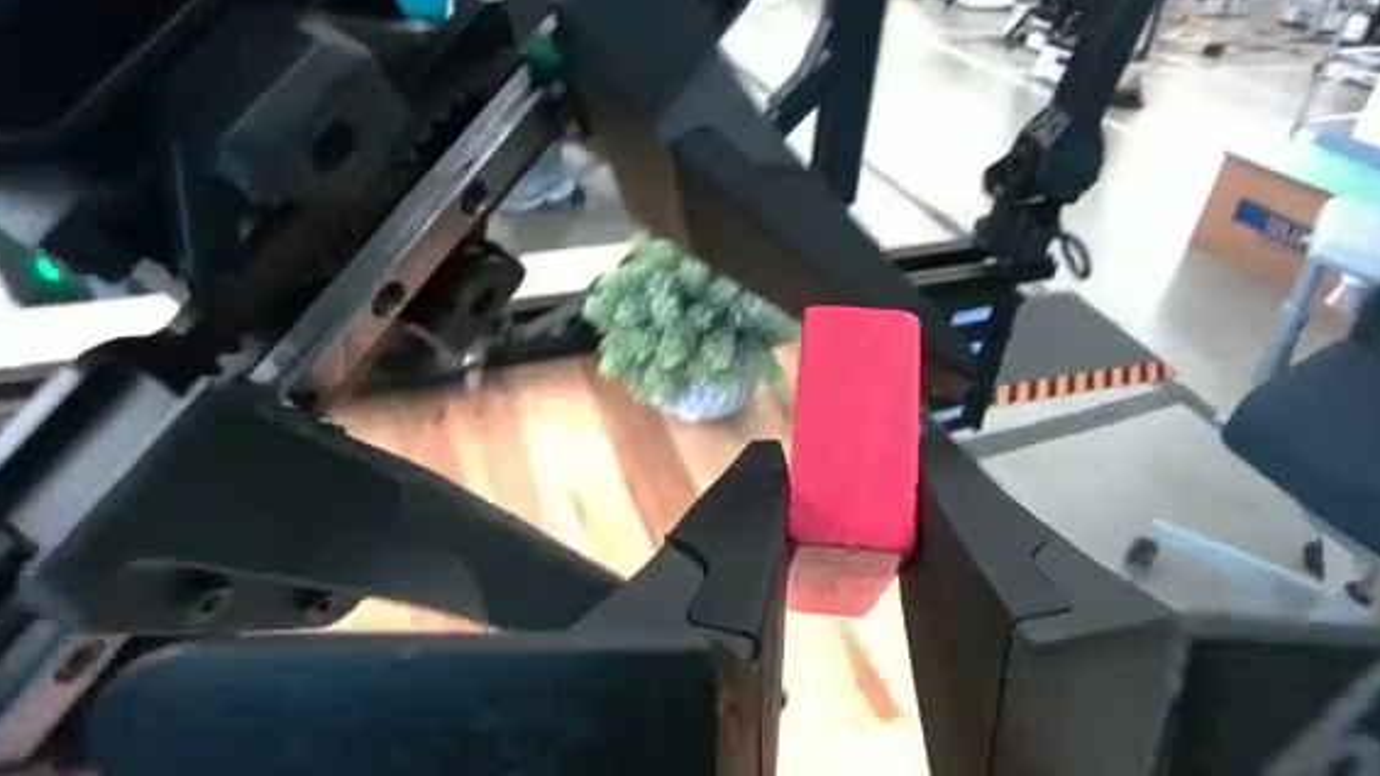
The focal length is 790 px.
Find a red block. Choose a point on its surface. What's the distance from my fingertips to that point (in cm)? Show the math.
Where the fingertips would meet: at (840, 482), depth ≈ 11.0 cm
Red block: at (856, 389), depth ≈ 9.3 cm
Forward = object depth - fingertip depth = 9.3 - 11.0 = -1.7 cm
Right of the fingertips ≈ 0.0 cm
Down from the fingertips ≈ -1.4 cm
Total distance = √(forward² + right² + down²) = √((-1.7)² + 0.0² + (-1.4)²) = 2.2 cm
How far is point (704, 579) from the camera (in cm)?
6.7
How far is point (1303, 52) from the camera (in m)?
5.027
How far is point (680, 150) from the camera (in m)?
0.111
